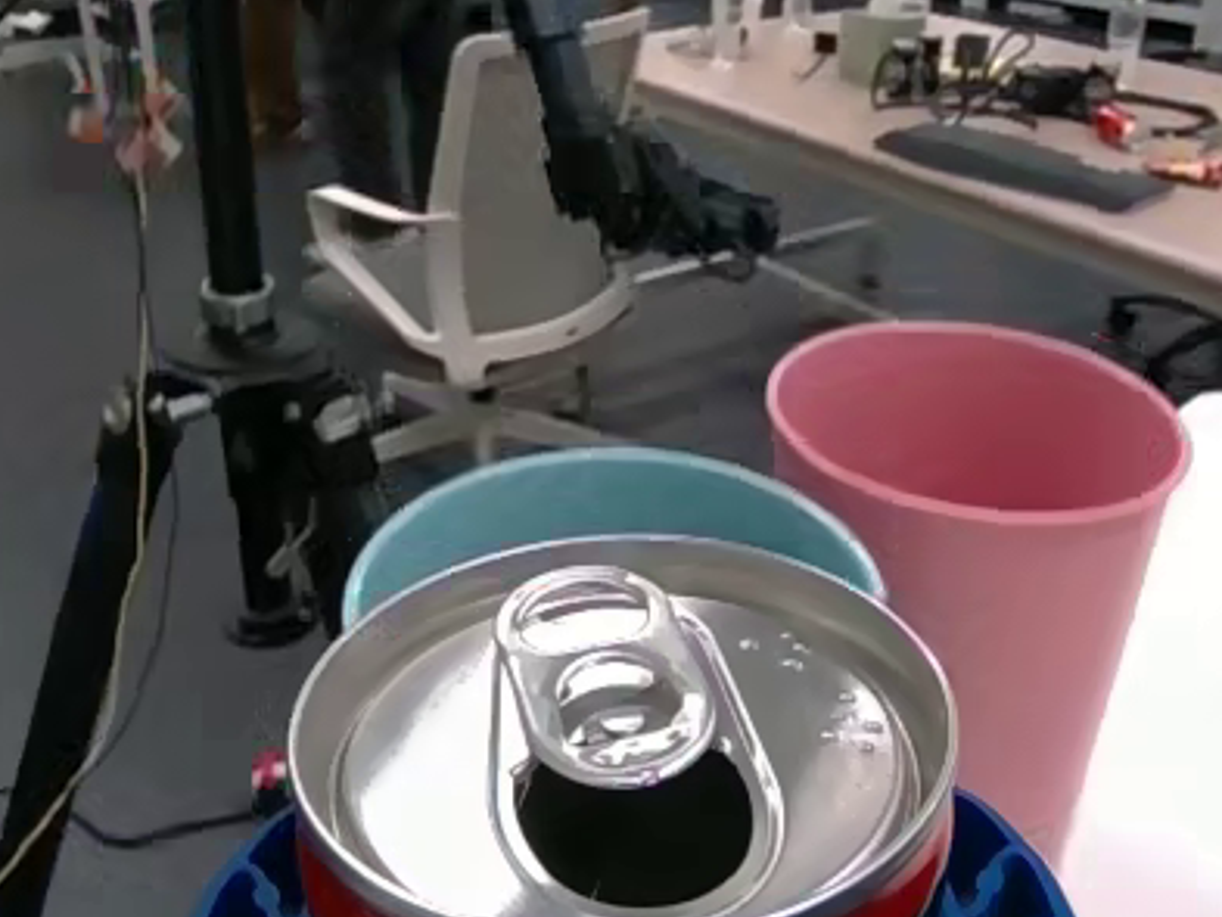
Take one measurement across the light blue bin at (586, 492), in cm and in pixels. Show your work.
Physical span ≈ 15.2 cm
Opposite edges: (370, 541), (830, 517)
Apparent span = √((830 − 370)² + (541 − 517)²) = 461 px
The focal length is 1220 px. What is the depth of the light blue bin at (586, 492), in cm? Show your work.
Distance from the camera = focal length × physical span / apparent span = 1220 × 15.2 / 461 = 40.2 cm
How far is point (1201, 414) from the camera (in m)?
0.96
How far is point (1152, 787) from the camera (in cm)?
60.7
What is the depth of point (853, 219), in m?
3.48
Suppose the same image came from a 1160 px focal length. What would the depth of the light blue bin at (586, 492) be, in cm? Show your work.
Distance from the camera = focal length × physical span / apparent span = 1160 × 15.2 / 461 = 38.2 cm
